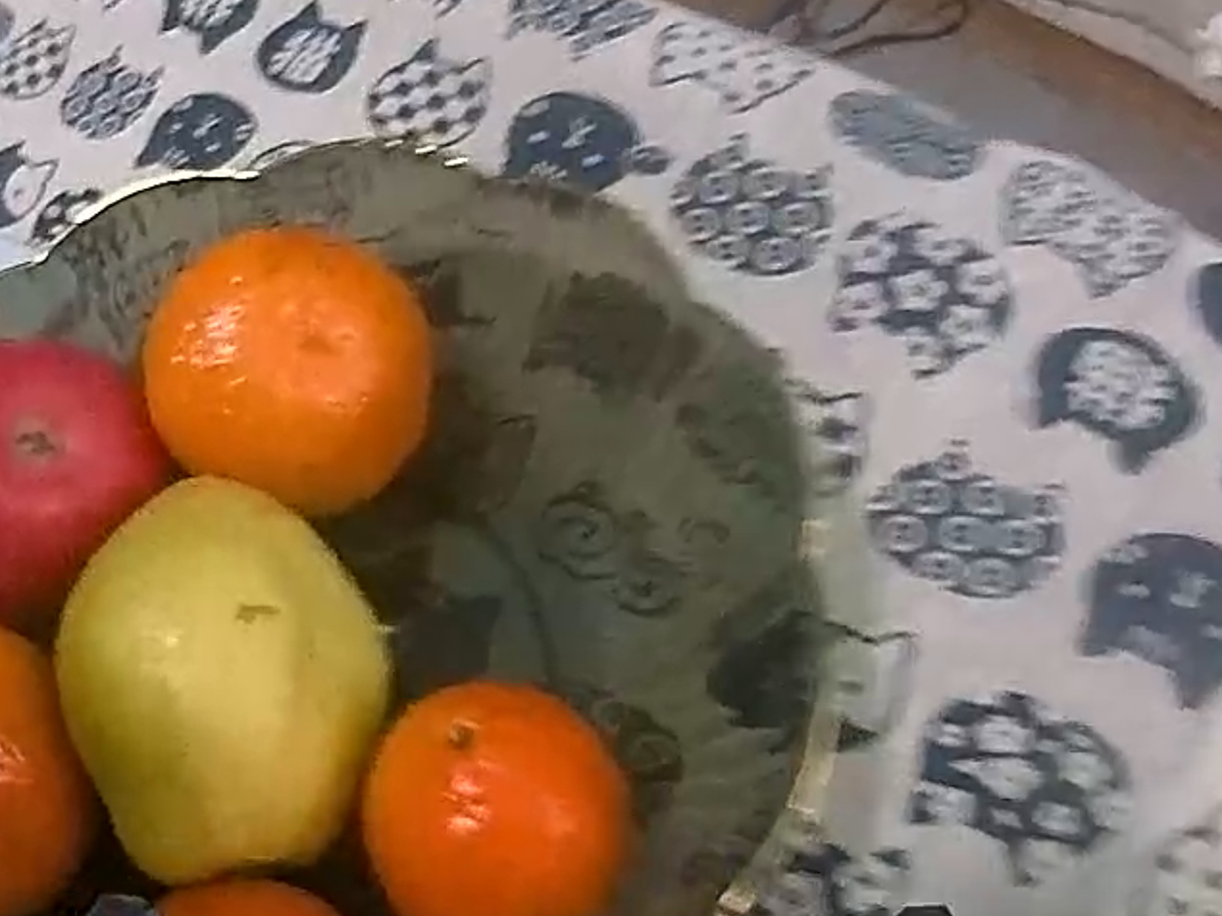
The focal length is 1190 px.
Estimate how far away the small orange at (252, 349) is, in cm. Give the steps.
Real size ≈ 6.4 cm
Edges: (155, 313), (429, 416)
Size in pixels = √((429 − 155)² + (416 − 313)²) = 293 px
Distance = focal length × real size ÷ size in pixels = 1190 × 6.4 ÷ 293 = 26.0 cm
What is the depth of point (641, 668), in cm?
24.8
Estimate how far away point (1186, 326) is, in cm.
23.5
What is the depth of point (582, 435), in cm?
27.6
